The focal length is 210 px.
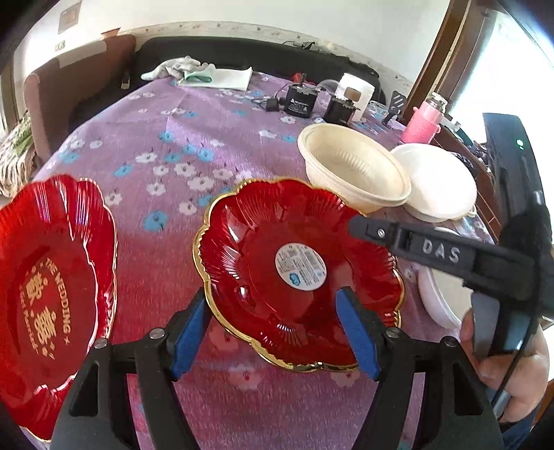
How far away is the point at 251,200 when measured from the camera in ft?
0.50

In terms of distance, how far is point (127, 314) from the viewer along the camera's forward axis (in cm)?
11.2

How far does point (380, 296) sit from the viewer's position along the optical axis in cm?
13.9

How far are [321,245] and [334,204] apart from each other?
3.7cm

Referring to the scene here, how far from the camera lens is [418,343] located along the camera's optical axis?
0.06 metres

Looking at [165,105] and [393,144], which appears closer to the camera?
[165,105]

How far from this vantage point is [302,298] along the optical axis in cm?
13.5

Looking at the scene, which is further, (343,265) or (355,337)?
(343,265)

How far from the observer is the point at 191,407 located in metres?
0.09

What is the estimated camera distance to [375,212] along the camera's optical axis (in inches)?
9.38

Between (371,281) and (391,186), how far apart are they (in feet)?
0.49

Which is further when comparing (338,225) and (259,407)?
(338,225)

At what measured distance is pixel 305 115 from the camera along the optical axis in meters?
0.37

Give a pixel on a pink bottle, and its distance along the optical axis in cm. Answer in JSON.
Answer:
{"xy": [422, 125], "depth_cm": 40.2}

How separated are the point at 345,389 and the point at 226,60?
158.4 cm

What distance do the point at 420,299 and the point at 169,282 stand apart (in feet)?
0.78

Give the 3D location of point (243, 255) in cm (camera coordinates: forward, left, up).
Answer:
(13.9, 2.1, -1.5)

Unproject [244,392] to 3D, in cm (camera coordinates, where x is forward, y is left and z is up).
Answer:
(10.4, 2.0, -9.9)
